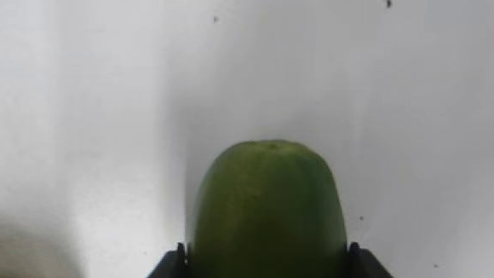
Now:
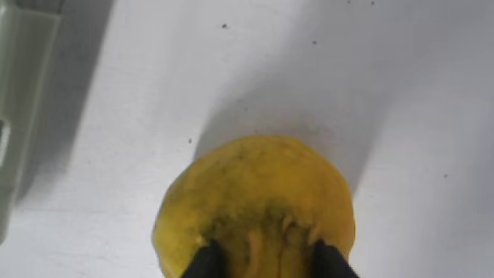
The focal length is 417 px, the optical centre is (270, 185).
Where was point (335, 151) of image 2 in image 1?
[31, 255]
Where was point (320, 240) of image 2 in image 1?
moved
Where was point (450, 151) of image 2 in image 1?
[160, 220]
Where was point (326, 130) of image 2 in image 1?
[9, 236]
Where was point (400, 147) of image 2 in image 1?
[103, 232]
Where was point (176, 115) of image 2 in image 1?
out of view
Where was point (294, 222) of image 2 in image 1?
out of view
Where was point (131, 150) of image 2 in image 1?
out of view
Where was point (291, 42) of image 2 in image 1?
out of view
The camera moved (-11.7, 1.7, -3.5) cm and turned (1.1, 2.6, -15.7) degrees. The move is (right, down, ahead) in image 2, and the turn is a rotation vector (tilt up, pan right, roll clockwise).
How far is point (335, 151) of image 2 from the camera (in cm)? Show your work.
Match in image 1: (31, 255)
Lens distortion: small
With the camera's turn undone = (31, 255) rotated by (-1.1, -2.6, 15.7) degrees = (-7, 193)
Parallax in x = -7 - 335 = -342 px
Pixels from centre = -7 - 270 = -277 px
Depth = (focal length * move right - pixels from centre * move ahead) / parallax = (417 * (-11.7) - (-277) * (-3.5)) / (-342) = (-4878.9 - 969.5) / (-342) = -5848.4 / (-342) = 17.1 cm
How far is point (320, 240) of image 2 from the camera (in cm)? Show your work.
Match in image 1: it moved, so can't triangulate
Depth: about 12.1 cm
